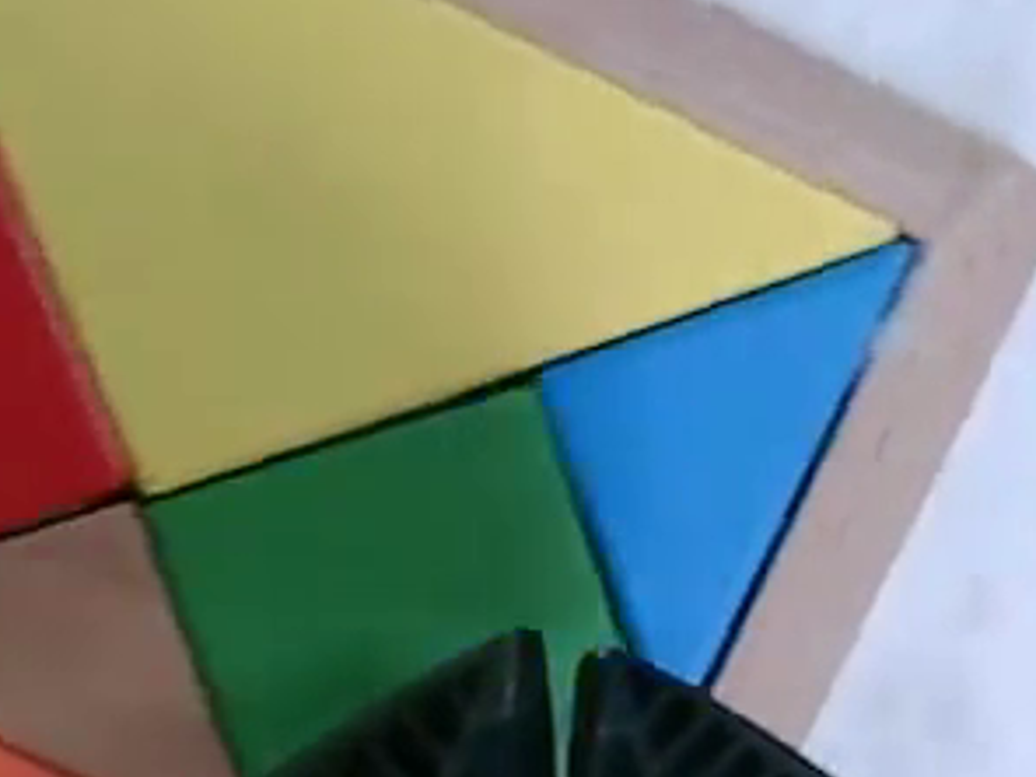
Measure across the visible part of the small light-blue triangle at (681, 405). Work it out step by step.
Physical size ≈ 2.3 cm
Endpoints: (582, 355), (810, 470)
Apparent size = √((810 - 582)² + (470 - 355)²) = 255 px
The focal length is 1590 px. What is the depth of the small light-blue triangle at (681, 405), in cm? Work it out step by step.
Depth = focal length · physical size / apparent size = 1590 · 2.3 / 255 = 14.3 cm
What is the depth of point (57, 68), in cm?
13.5
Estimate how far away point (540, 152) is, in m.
0.138
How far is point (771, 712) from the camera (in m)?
0.148
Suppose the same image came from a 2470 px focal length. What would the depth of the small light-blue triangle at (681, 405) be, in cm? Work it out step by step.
Depth = focal length · physical size / apparent size = 2470 · 2.3 / 255 = 22.3 cm
